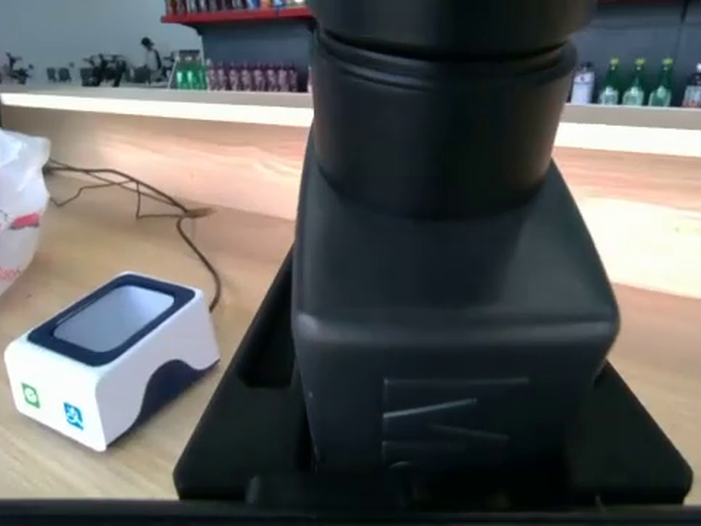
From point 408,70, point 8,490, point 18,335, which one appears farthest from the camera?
point 18,335

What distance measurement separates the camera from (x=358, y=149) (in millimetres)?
62

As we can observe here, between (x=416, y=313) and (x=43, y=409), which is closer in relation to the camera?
(x=416, y=313)

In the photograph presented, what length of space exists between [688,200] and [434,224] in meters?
0.391

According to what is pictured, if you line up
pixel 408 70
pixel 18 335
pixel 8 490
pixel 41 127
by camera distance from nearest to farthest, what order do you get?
pixel 408 70
pixel 8 490
pixel 18 335
pixel 41 127

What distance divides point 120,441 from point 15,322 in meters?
0.231

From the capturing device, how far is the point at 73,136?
79.3cm

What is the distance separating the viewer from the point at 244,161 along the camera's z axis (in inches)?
23.83

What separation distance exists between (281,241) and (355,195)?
0.478m

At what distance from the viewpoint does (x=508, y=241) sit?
0.203 feet

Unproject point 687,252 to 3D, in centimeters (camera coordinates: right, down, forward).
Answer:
(27.5, -0.9, 37.4)

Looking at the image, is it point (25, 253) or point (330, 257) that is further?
point (25, 253)

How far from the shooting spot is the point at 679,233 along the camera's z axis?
371 millimetres

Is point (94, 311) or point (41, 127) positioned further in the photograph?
point (41, 127)

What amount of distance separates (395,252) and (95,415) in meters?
0.293

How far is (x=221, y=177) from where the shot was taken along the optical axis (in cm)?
64.2

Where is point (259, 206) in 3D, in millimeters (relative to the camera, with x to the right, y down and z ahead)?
(-117, -73, 622)

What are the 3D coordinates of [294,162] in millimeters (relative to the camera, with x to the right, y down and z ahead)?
(-65, -118, 564)

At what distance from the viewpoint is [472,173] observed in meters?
0.060

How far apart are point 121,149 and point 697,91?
62.55 inches

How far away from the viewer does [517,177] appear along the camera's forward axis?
62 mm

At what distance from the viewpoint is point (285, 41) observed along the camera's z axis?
7.159 ft

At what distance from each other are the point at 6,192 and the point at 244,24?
82.41 inches
